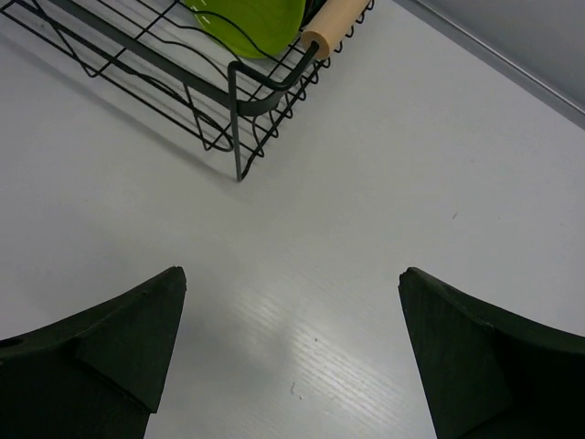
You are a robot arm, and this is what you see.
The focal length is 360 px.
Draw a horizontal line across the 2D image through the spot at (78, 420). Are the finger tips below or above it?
In the 2D image, the finger tips are above the spot at (78, 420).
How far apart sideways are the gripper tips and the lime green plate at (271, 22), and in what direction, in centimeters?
Roughly 2.3 centimeters left for the lime green plate at (271, 22).
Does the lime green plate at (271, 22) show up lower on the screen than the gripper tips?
No.
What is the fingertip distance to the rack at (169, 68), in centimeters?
I estimate 16.2 centimeters.
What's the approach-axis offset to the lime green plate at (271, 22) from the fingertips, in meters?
It's 0.316 meters.
